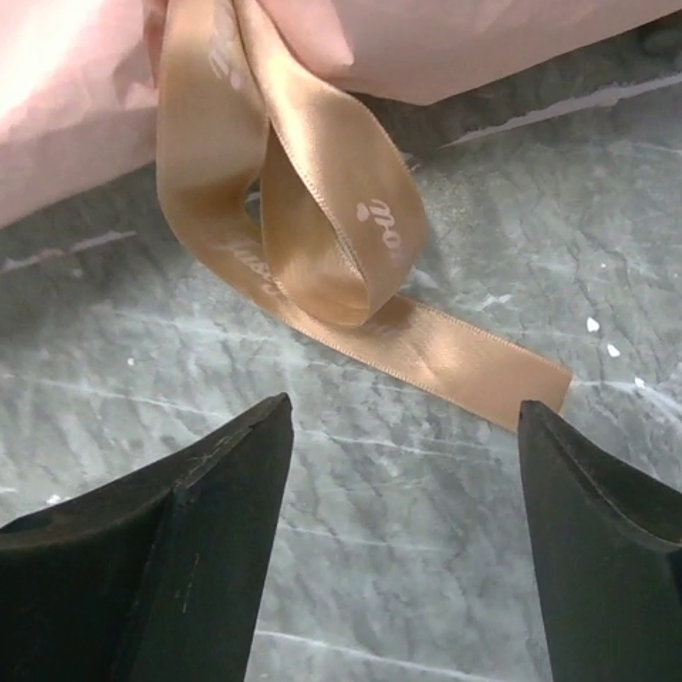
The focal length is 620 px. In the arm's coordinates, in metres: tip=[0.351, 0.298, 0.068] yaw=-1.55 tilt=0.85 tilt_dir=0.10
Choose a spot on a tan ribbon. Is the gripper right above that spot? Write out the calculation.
Tan ribbon: pixel (256, 121)
Where the gripper would land: (422, 392)
Offset right in the picture ≈ -0.036 m
Offset up in the picture ≈ 0.073 m
Picture right, in the arm's axes = (cos(yaw), sin(yaw)) = (cos(-1.55), sin(-1.55)) = (0.021, -1.000)
Picture up, in the arm's axes = (-sin(yaw), cos(yaw)) = (1.000, 0.021)
Move = offset right × picture right + offset up × picture up = -0.036 × (0.021, -1.000) + 0.073 × (1.000, 0.021) = (0.072, 0.038) m
New position = tip + move = (0.351, 0.298) + (0.072, 0.038) = (0.423, 0.336) m
Length of the move = √(0.072² + 0.038²) = 0.081 m
Lined up (within 0.02 m)? 0.081 ≥ 0.02, so no
